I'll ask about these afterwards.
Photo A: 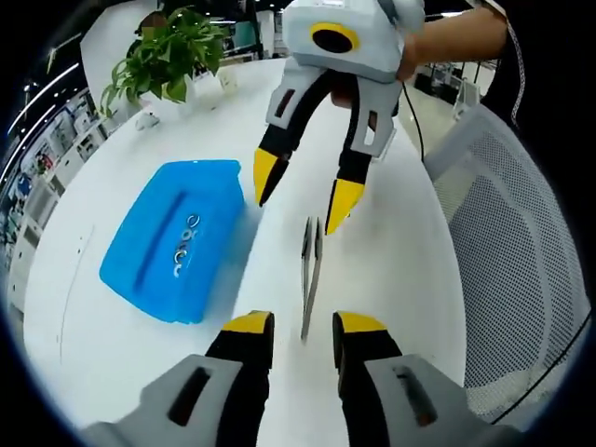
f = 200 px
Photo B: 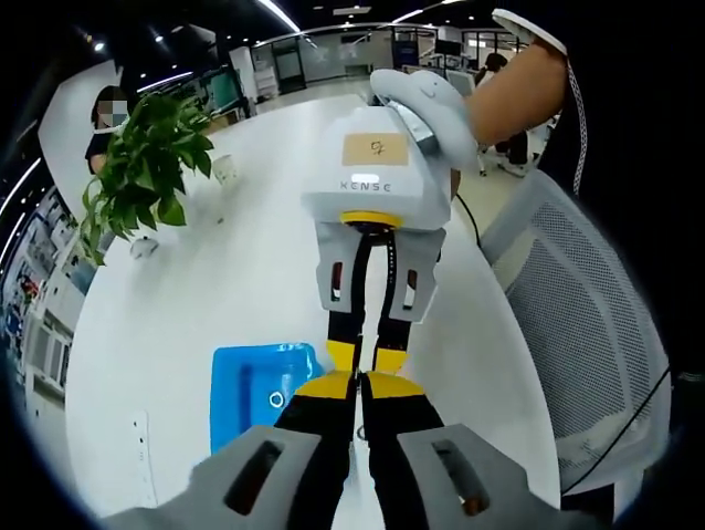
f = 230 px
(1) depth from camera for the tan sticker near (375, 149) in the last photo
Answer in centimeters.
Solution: 8.1
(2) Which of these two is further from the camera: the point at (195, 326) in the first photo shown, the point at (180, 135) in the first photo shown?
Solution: point at (180, 135) in the first photo shown
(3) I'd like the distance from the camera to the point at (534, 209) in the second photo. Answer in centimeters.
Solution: 24.8
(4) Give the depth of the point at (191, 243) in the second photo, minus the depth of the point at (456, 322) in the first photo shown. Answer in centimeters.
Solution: 30.0
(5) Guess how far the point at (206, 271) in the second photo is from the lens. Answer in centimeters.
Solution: 37.3
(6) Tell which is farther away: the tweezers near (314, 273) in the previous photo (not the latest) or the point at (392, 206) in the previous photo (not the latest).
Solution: point at (392, 206) in the previous photo (not the latest)
